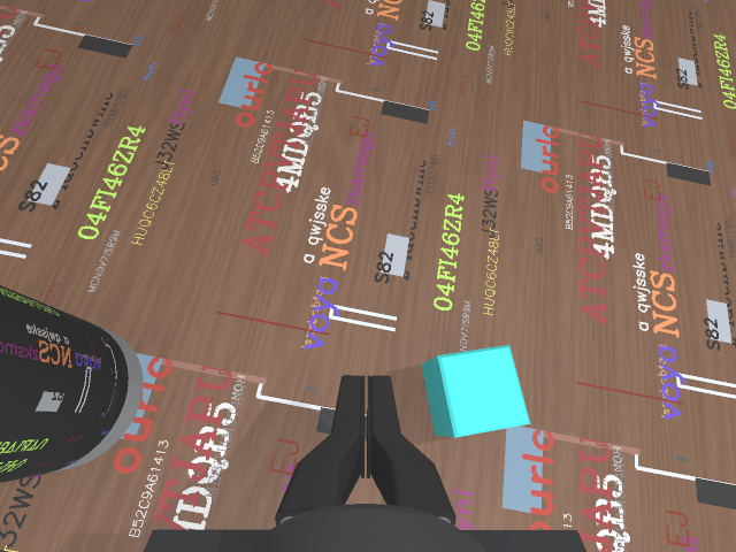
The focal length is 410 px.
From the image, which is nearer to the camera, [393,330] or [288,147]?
[393,330]

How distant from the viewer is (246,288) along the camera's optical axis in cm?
20.2

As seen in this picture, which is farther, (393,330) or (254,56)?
(254,56)

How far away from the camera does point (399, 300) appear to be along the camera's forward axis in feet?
0.682

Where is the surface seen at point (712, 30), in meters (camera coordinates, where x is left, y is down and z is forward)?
(-0.254, -0.181, 0.302)

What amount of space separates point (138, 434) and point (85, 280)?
0.254ft

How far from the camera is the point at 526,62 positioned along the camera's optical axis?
271 millimetres

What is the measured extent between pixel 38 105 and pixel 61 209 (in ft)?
0.222

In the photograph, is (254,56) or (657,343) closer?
(657,343)

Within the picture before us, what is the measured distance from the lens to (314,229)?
0.216 m

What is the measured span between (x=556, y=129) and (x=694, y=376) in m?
0.158

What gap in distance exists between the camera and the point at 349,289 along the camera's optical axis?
207 mm

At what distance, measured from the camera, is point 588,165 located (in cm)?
24.9

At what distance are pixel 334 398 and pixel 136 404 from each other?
8.5 cm

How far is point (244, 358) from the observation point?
191 mm

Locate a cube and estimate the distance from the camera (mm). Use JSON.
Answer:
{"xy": [474, 392], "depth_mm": 165}

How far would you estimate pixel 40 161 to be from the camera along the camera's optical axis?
8.36 inches

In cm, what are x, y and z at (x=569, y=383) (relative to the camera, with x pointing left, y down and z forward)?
(-10.0, 5.3, 20.3)
